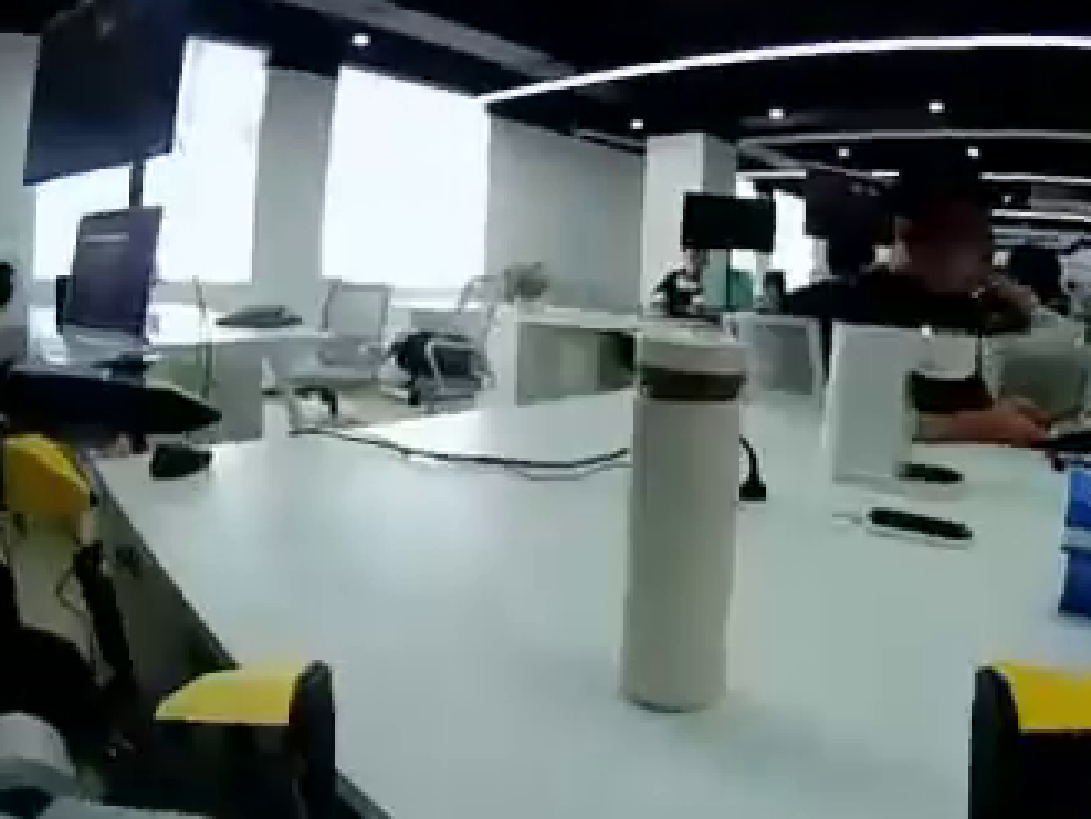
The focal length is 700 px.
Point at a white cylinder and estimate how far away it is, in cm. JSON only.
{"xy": [691, 373], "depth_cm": 35.9}
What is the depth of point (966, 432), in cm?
118.3
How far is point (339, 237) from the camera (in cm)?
514.8
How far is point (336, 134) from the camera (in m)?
5.02
